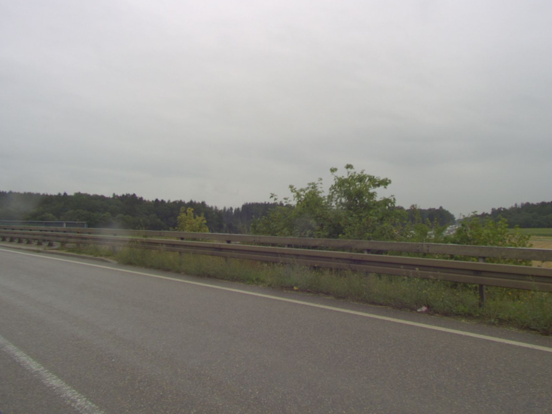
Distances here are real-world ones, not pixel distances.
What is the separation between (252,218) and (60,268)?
5.86 m

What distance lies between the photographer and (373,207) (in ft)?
39.3

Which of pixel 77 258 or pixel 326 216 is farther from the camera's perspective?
pixel 77 258

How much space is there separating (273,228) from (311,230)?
187cm

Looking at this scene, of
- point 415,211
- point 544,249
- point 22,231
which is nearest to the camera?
point 544,249

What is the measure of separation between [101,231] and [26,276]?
4.47 metres

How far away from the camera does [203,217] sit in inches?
801

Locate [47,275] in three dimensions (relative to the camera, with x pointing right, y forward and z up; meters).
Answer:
(-5.53, 10.20, -1.61)

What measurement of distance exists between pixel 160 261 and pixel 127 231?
3.25 m

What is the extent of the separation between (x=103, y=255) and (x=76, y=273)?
4193 mm

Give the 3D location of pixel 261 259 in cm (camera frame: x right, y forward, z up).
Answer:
(-30, 869, -110)

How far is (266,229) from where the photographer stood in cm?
1313

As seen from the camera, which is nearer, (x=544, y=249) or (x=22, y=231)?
(x=544, y=249)

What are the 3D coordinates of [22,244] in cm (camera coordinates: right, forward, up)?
(-1241, 2070, -180)

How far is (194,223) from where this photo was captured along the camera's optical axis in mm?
20850

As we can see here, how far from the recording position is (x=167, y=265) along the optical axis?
10198 millimetres

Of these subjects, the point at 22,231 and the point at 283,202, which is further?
the point at 22,231

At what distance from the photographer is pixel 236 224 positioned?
1390cm

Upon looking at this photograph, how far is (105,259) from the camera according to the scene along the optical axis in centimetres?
1288

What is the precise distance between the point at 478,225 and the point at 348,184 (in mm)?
4335

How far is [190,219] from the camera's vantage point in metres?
20.5

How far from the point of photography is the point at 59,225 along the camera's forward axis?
19671 millimetres

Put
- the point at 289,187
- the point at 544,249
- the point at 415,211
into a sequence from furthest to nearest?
the point at 289,187, the point at 415,211, the point at 544,249
